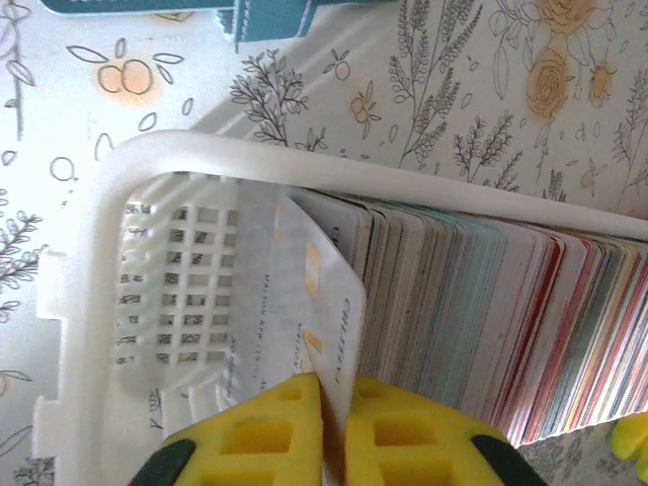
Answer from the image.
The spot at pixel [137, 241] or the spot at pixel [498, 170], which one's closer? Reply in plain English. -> Between the spot at pixel [498, 170] and the spot at pixel [137, 241], the lens is nearest to the spot at pixel [137, 241].
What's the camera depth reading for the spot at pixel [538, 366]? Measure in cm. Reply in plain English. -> The photo places the spot at pixel [538, 366] at a depth of 13.8 cm.
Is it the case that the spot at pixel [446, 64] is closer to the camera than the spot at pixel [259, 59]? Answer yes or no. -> No.
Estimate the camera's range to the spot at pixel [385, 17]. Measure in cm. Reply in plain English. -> The distance between the lens and the spot at pixel [385, 17] is 13.4 cm.
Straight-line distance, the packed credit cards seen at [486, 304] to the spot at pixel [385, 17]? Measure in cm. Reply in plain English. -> The 3D distance between the packed credit cards seen at [486, 304] and the spot at pixel [385, 17] comes to 10.0 cm.
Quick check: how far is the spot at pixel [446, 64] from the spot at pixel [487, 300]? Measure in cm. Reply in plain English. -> A string stretched from the spot at pixel [446, 64] to the spot at pixel [487, 300] would measure 9.2 cm.
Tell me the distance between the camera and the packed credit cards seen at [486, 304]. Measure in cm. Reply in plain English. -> Seen from the camera, the packed credit cards seen at [486, 304] lie at a depth of 11.4 cm.
